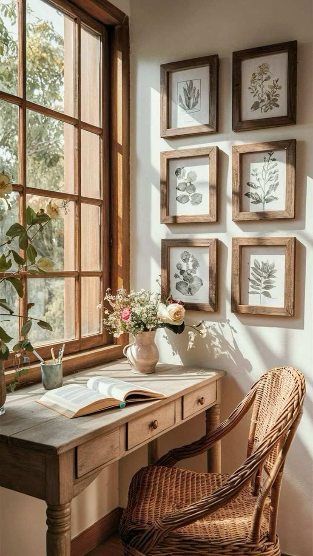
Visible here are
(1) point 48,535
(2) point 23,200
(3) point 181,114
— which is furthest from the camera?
(3) point 181,114

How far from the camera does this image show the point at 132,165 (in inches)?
103

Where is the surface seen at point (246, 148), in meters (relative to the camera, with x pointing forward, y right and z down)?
(2.23, 0.42, -0.60)

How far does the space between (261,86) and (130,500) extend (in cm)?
183

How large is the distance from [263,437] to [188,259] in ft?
3.06

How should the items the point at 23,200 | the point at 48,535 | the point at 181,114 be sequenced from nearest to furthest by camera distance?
1. the point at 48,535
2. the point at 23,200
3. the point at 181,114

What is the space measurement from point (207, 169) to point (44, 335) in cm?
110

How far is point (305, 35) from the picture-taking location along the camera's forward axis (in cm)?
211

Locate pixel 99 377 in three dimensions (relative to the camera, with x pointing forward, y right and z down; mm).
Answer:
(1953, -232, 404)

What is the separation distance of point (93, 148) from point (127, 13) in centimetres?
76

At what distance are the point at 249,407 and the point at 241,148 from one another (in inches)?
45.8

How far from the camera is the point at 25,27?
2.01 m

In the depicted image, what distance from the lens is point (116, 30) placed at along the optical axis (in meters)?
2.55

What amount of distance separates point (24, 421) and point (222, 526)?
743mm

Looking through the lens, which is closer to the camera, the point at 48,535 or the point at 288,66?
the point at 48,535

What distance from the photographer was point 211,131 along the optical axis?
232 cm

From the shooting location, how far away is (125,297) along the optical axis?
2.38m

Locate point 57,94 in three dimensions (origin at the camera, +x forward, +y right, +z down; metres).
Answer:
(2.24, -0.46, -0.85)

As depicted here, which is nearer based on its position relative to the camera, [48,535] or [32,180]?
[48,535]

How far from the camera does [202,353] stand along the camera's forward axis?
2.41 meters

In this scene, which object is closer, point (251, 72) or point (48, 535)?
point (48, 535)

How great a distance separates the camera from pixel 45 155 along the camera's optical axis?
2.16 metres

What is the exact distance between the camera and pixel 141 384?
6.65 feet
